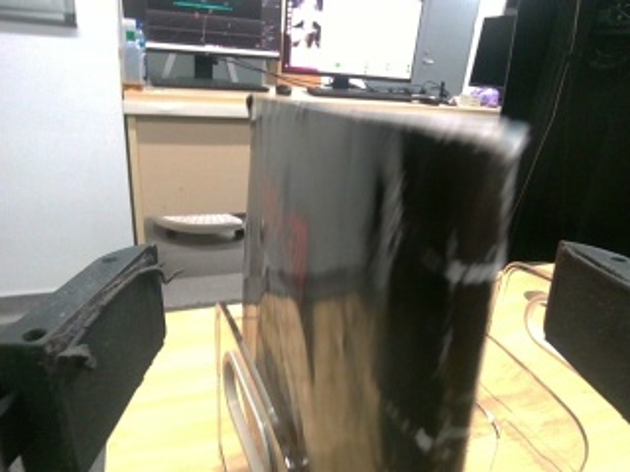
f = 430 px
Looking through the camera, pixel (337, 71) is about 1.89 m away.
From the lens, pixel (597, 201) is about 1.61 m away.
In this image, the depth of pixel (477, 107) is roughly 1.89 m.
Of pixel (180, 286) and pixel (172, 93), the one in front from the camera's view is pixel (172, 93).
